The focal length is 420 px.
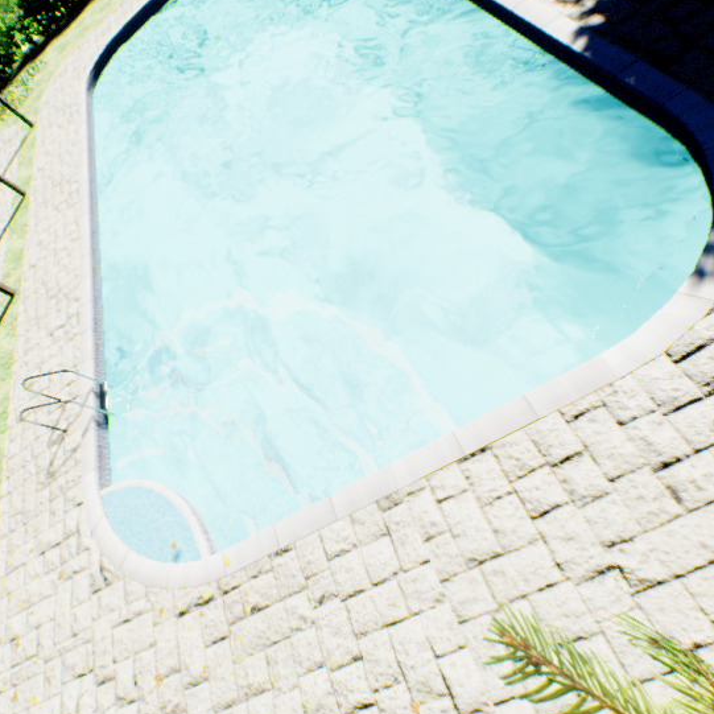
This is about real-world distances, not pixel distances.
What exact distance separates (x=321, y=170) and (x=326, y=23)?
775 cm

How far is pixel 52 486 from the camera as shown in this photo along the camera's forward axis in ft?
24.1

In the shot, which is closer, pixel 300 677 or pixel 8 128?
pixel 300 677

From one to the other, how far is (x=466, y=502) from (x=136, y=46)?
20.8 m

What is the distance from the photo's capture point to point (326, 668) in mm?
4339

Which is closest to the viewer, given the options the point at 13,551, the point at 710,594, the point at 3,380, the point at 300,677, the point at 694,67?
the point at 710,594

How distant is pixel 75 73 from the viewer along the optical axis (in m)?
16.5

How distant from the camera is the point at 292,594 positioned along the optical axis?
4.80m

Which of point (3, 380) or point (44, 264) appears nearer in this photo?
point (3, 380)

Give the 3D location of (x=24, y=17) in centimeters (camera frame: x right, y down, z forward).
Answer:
(-1615, -1639, 2016)

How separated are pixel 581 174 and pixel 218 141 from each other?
1234 centimetres

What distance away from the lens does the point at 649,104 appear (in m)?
5.61

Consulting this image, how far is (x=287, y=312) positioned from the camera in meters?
9.69

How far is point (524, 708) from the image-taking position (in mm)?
3608

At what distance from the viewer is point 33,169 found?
47.1ft

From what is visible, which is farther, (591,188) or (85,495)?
(591,188)

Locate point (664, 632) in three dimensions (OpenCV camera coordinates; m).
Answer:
(2.47, 2.23, 3.47)

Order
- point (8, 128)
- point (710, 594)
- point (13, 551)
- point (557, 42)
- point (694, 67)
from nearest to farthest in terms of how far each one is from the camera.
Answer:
1. point (710, 594)
2. point (694, 67)
3. point (557, 42)
4. point (13, 551)
5. point (8, 128)

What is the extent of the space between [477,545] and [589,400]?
1.85 metres

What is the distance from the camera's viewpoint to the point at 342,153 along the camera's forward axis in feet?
37.5

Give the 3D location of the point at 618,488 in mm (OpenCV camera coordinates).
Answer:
(2393, 1224, 3987)

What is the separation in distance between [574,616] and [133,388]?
8825 millimetres

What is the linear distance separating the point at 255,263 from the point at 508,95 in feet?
22.1
